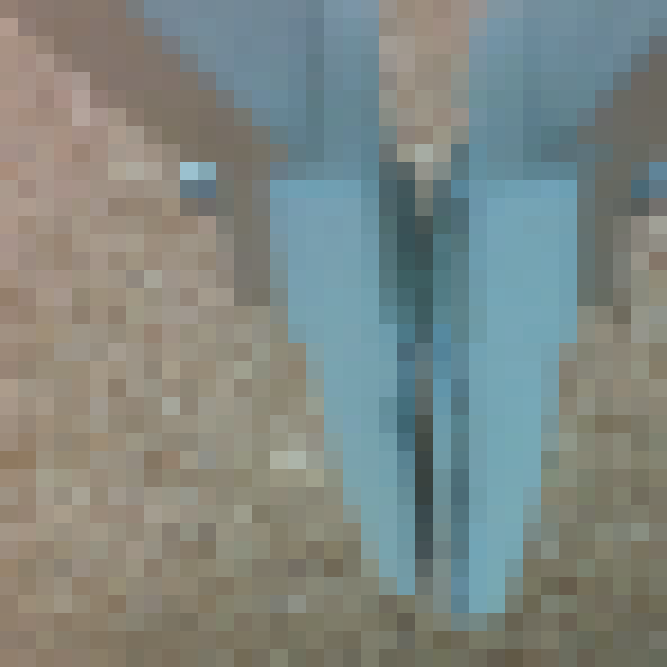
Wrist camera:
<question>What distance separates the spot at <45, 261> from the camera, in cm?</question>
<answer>~28.2 cm</answer>
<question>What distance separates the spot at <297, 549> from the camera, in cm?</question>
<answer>~24.1 cm</answer>
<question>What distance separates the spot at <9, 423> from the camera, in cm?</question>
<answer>~26.3 cm</answer>
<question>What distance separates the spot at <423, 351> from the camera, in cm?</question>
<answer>~17.0 cm</answer>
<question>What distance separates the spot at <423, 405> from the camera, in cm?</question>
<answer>~17.0 cm</answer>
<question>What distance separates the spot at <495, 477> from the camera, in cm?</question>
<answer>~16.7 cm</answer>
